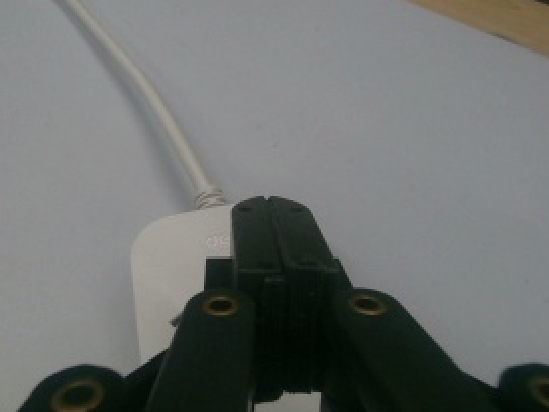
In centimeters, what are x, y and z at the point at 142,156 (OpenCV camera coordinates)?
(-6.5, -2.4, 21.0)

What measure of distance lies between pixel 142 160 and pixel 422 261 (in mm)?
136

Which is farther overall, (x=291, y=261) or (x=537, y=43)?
(x=537, y=43)

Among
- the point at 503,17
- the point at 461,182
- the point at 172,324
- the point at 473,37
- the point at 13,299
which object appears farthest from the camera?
the point at 503,17

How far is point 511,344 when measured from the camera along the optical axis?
0.180 m

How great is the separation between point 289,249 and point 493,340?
5.38 inches

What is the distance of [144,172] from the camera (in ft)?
0.673

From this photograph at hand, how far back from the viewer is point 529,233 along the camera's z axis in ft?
0.698

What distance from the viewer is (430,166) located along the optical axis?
22.9cm

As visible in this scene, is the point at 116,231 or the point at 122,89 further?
the point at 122,89

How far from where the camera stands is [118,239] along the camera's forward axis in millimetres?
184

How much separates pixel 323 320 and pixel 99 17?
268 millimetres

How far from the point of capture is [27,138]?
0.683 ft

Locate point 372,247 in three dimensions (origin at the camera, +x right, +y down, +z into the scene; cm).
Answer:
(4.2, 1.8, 19.7)

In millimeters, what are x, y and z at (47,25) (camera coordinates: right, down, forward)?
(-143, -115, 260)

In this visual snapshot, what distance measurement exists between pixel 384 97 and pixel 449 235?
8.9 cm

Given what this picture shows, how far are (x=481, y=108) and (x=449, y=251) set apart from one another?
100 millimetres

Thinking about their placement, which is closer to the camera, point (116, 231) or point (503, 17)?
point (116, 231)

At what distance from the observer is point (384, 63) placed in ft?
0.889

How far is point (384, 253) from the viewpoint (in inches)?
7.72

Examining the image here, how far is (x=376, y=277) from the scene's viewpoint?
189mm

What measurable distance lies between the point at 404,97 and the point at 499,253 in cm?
9.9

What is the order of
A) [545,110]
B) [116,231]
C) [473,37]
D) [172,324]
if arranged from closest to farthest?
[172,324] < [116,231] < [545,110] < [473,37]
